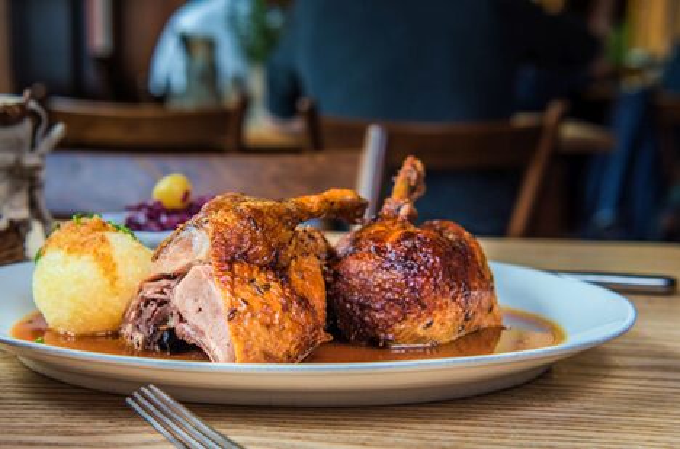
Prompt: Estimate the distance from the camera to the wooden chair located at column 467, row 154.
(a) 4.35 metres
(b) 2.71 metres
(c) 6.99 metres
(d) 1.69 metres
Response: b

